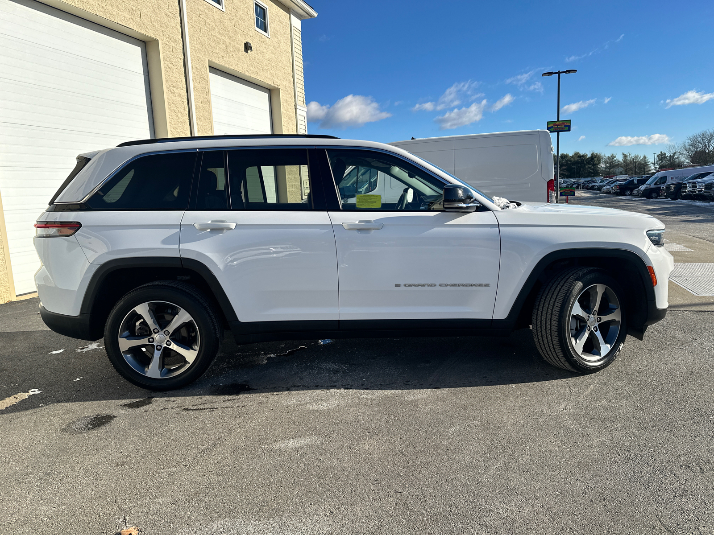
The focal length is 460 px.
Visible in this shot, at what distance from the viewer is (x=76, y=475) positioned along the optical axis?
2473mm

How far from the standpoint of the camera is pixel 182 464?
2.53m

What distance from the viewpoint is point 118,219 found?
3.31 m

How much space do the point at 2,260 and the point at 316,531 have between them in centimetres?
701

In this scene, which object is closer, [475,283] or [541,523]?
[541,523]

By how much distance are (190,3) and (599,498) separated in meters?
11.4

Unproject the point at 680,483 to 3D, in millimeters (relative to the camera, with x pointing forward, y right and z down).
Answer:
(2248, 1591, 1066)

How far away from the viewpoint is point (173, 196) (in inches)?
134

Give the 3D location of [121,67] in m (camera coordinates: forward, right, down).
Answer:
(8.59, -4.43, -3.77)

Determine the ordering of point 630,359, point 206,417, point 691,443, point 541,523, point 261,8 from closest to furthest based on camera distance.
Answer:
point 541,523 < point 691,443 < point 206,417 < point 630,359 < point 261,8

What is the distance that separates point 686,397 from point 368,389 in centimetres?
221

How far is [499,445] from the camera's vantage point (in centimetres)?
263

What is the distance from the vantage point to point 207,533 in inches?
79.0

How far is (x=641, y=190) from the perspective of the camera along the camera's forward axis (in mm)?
34250

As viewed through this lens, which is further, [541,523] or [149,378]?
[149,378]

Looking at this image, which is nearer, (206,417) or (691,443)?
(691,443)

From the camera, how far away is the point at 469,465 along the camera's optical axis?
2.45 metres

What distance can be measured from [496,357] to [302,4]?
13.9 m

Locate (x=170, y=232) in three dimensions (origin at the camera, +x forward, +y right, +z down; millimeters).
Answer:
(3305, -1351, -253)

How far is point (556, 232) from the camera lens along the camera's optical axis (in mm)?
3369

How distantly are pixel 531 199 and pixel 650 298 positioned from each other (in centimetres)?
636

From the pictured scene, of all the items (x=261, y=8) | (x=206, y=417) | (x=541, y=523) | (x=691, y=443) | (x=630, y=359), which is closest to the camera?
(x=541, y=523)

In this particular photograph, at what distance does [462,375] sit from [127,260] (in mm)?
2674
